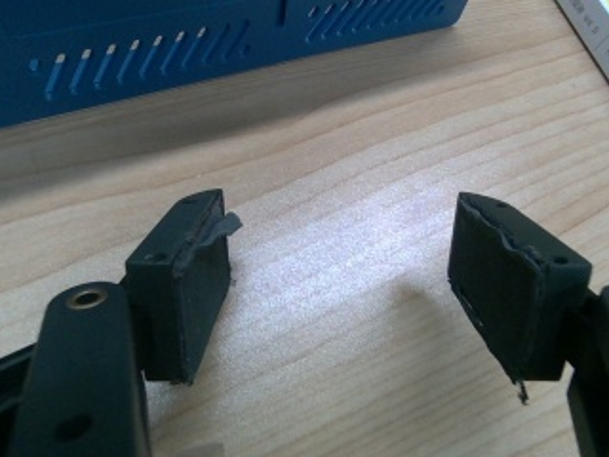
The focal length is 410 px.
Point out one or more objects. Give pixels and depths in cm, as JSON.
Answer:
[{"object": "file holder", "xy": [147, 46], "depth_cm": 12.2}]

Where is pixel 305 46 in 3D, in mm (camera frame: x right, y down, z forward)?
(0, -66, 149)

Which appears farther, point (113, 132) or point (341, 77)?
point (341, 77)

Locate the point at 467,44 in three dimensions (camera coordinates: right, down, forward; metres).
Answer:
(0.068, -0.077, 0.171)

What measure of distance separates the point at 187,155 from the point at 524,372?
105 millimetres

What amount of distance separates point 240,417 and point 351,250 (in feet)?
0.17

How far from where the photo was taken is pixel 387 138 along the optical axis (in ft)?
0.46

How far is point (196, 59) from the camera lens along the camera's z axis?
13.3 cm

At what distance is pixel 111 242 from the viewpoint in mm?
111

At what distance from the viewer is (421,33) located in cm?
17.0

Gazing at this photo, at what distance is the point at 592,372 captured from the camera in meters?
0.07

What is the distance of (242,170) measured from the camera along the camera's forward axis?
12.7cm

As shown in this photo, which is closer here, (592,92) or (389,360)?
(389,360)

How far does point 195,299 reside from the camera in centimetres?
7.7

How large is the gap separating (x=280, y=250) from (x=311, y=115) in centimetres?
5.2

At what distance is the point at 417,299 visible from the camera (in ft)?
0.38

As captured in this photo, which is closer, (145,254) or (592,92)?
(145,254)
